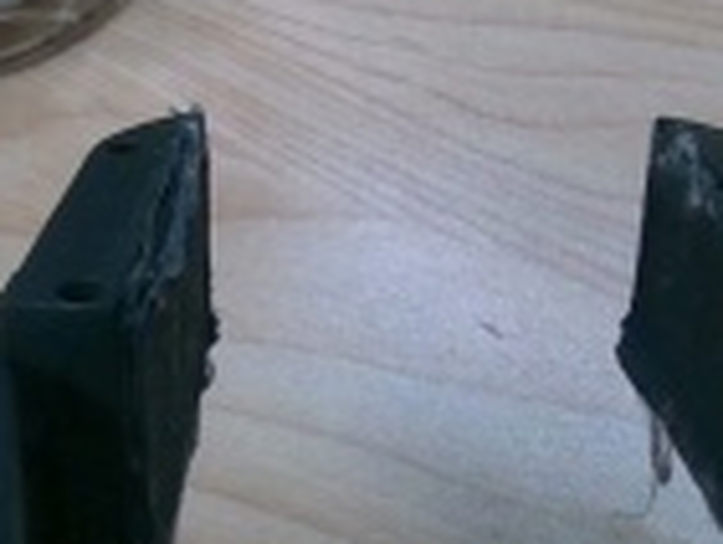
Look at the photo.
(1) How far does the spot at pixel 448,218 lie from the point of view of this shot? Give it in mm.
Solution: 159 millimetres.
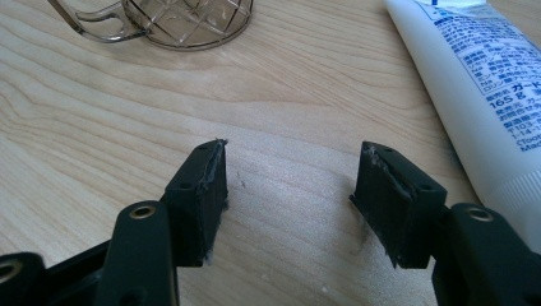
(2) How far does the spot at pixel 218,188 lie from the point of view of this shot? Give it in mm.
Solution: 84 millimetres.
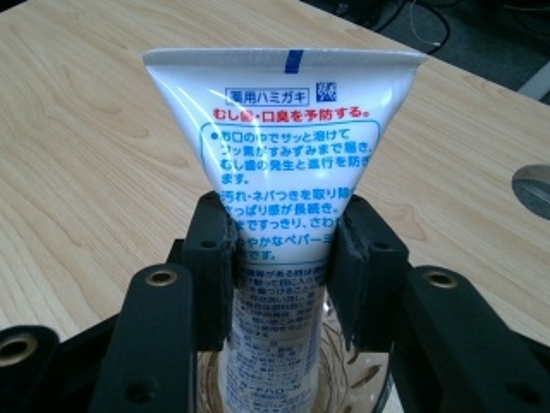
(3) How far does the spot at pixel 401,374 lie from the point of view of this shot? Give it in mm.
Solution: 74 millimetres.
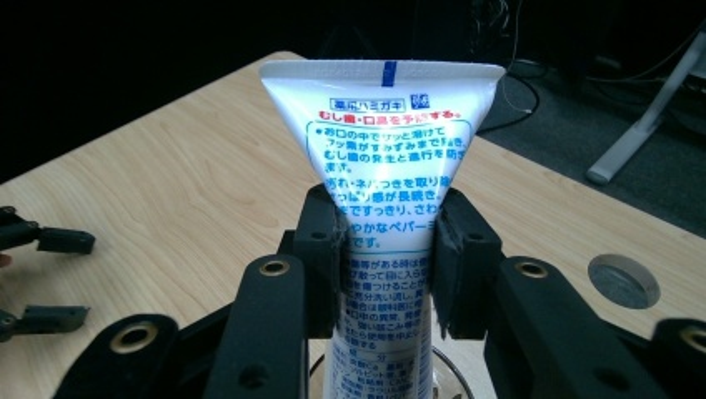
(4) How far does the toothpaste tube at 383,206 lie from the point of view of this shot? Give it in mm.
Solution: 87 millimetres.
